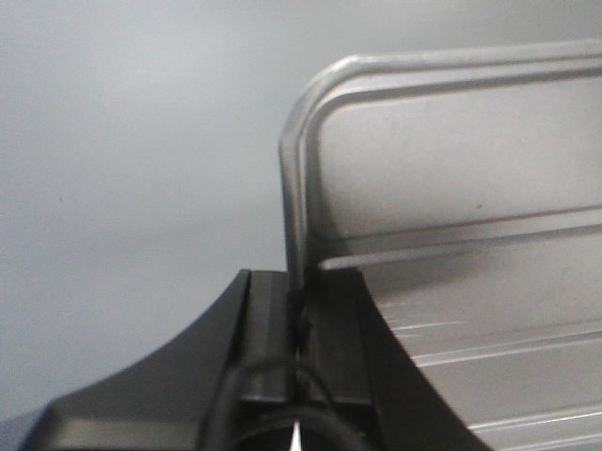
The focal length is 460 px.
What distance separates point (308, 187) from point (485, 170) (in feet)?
0.17

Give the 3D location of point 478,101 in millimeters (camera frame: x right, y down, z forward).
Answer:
(48, -26, 120)

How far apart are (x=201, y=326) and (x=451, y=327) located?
9.2 cm

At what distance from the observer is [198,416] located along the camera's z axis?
0.199ft

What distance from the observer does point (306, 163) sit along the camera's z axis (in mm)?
116

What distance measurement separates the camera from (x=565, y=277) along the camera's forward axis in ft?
0.47

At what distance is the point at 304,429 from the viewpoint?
3.03 inches

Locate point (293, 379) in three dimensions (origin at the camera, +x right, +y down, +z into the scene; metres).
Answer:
(0.001, 0.030, 0.079)

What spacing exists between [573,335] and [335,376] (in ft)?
0.39

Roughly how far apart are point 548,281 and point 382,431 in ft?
0.35

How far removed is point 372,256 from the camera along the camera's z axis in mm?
130

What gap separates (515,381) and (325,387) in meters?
0.12

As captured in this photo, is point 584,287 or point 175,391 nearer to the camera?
point 175,391

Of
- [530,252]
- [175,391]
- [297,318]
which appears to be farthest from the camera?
[530,252]

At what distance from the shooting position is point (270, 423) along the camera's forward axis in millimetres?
76

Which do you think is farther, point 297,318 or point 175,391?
point 297,318

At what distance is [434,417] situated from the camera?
0.220 ft

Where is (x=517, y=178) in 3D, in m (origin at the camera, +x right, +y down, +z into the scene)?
(0.063, -0.007, 0.131)

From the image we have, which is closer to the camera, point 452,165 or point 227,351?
point 227,351

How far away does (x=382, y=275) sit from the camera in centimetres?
13.7

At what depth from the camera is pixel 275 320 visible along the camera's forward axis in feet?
0.32

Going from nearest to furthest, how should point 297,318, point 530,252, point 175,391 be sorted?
point 175,391 → point 297,318 → point 530,252

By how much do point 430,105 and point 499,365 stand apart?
0.10 m
